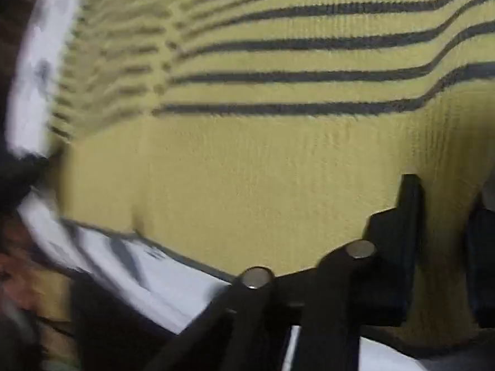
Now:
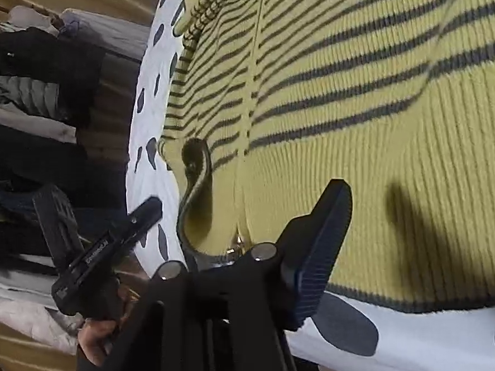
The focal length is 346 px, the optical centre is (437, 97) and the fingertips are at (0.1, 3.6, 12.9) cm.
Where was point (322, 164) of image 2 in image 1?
[258, 152]
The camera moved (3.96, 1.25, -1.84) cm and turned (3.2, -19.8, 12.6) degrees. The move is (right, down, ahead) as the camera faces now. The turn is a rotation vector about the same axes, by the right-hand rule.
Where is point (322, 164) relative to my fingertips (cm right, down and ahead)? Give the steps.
Match in image 1: (258, 152)
Lens distortion: too large to triangulate
Depth by eye ≈ 18.7 cm
Right of the camera ≈ -6.6 cm
Down from the camera ≈ 3.8 cm
Offset = (right, down, depth) - fingertips = (-6.6, 3.8, 18.7) - (0.1, 3.6, 12.9) = (-6.7, 0.2, 5.8) cm
Between the fingers? no
